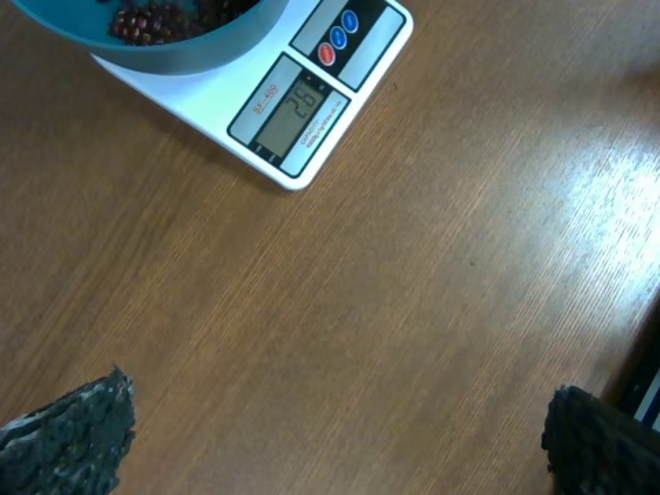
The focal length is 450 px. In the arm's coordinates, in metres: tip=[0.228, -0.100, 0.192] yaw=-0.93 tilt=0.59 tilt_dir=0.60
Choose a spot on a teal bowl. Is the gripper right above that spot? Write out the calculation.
Teal bowl: at (76, 19)
Going straight down, the gripper lands at: (336, 340)
Gap right in the picture ≈ -0.154 m
Gap up in the picture ≈ 0.187 m
Picture right, in the arm's axes = (cos(yaw), sin(yaw)) = (cos(-0.93), sin(-0.93)) = (0.598, -0.802)
Picture up, in the arm's axes = (-sin(yaw), cos(yaw)) = (0.802, 0.598)
Move = gap right × picture right + gap up × picture up = -0.154 × (0.598, -0.802) + 0.187 × (0.802, 0.598) = (0.058, 0.235) m
Target = tip + move = (0.228, -0.100) + (0.058, 0.235) = (0.286, 0.135) m
Distance to move = √(0.058² + 0.235²) = 0.242 m
Lined up (within 0.02 m)? 0.242 ≥ 0.02, so no
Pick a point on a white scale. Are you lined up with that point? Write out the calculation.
White scale: at (274, 103)
Going straight down, the gripper lands at: (336, 340)
Gap right in the picture ≈ -0.043 m
Gap up in the picture ≈ 0.155 m
Picture right, in the arm's axes = (cos(yaw), sin(yaw)) = (cos(-0.93), sin(-0.93)) = (0.598, -0.802)
Picture up, in the arm's axes = (-sin(yaw), cos(yaw)) = (0.802, 0.598)
Move = gap right × picture right + gap up × picture up = -0.043 × (0.598, -0.802) + 0.155 × (0.802, 0.598) = (0.099, 0.127) m
Target = tip + move = (0.228, -0.100) + (0.099, 0.127) = (0.327, 0.027) m
Distance to move = √(0.099² + 0.127²) = 0.161 m
Lined up (within 0.02 m)? 0.161 ≥ 0.02, so no
